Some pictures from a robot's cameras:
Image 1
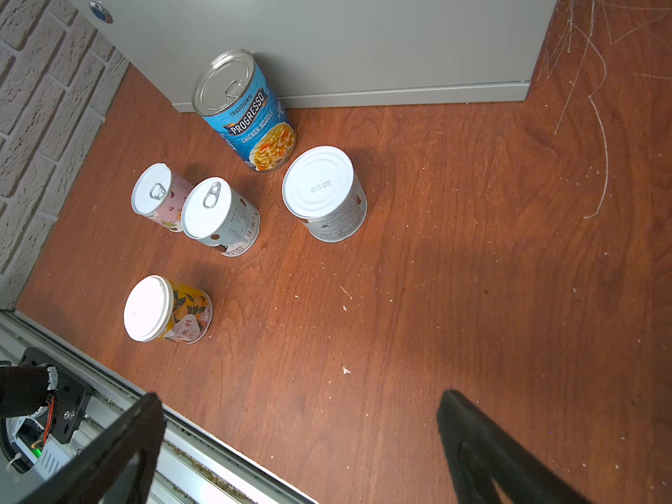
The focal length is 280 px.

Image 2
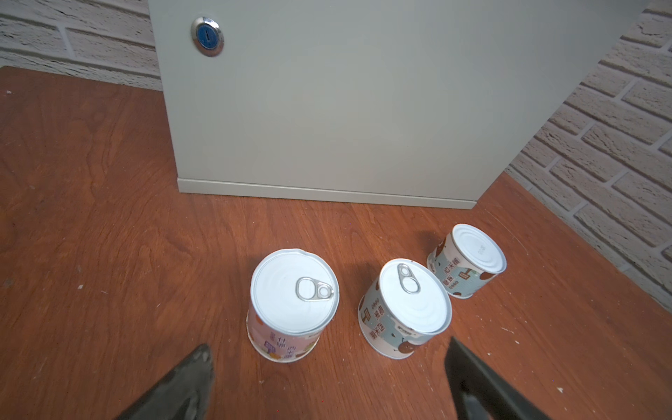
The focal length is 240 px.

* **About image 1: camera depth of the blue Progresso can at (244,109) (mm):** 307
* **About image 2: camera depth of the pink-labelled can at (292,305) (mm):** 190
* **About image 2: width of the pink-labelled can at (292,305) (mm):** 69
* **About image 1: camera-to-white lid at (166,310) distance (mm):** 297
